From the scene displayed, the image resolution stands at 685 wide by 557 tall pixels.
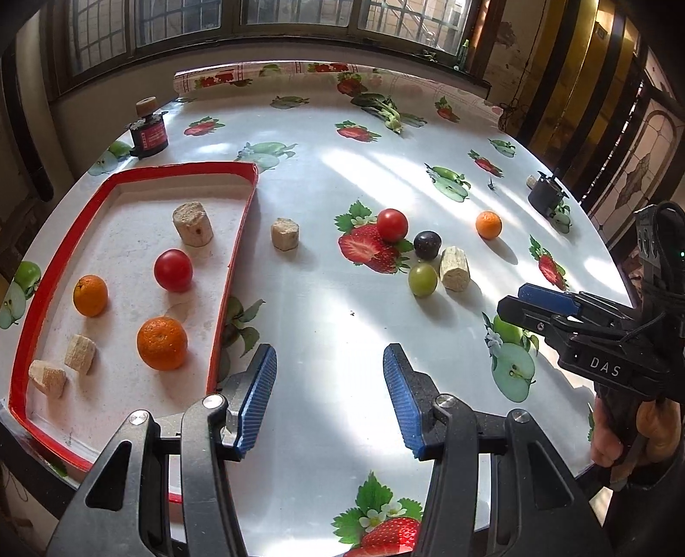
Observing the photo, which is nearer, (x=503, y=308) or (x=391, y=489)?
(x=391, y=489)

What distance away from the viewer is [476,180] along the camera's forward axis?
37.8cm

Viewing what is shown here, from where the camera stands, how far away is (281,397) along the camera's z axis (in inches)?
6.19

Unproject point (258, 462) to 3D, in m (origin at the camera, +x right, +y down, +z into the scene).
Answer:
(-0.050, 0.113, 0.129)

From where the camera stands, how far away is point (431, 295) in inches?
8.89

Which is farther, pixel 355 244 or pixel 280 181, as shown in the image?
pixel 280 181

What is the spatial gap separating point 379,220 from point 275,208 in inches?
4.10

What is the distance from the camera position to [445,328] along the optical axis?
0.684 ft

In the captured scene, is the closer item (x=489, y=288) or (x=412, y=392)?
(x=412, y=392)

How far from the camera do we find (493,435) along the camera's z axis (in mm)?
63

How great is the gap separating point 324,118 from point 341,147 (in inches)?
4.89

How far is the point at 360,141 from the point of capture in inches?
14.88

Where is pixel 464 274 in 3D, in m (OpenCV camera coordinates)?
(0.108, -0.004, 0.217)

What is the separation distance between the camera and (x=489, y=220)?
0.273m

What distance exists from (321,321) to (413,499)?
0.147 metres

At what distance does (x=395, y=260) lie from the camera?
0.243 meters

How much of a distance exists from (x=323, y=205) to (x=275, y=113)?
294 millimetres
